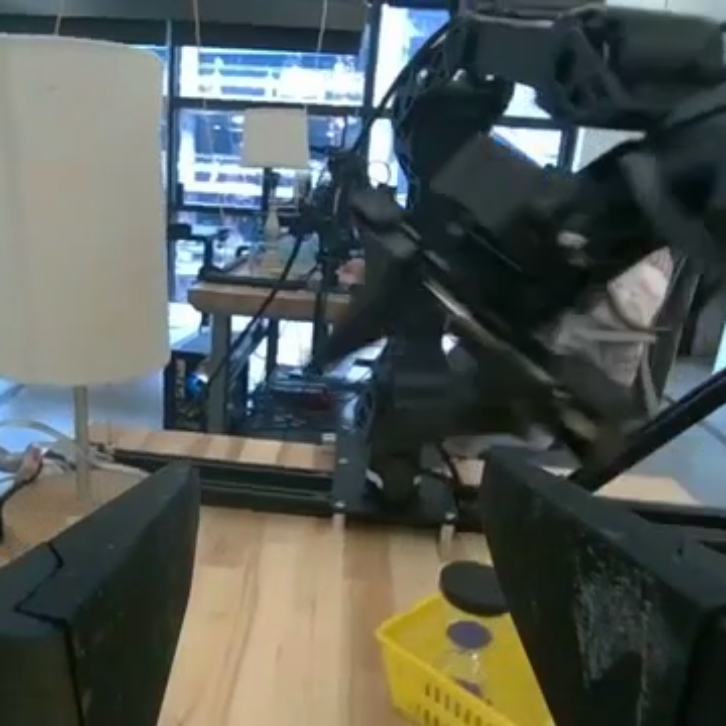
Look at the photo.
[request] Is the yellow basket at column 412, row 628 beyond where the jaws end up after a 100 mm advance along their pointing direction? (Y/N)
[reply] Y
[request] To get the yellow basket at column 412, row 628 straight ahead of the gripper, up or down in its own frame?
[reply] down
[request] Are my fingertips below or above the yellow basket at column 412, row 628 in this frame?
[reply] above
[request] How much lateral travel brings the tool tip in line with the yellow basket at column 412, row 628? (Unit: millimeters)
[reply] 72 mm to the right
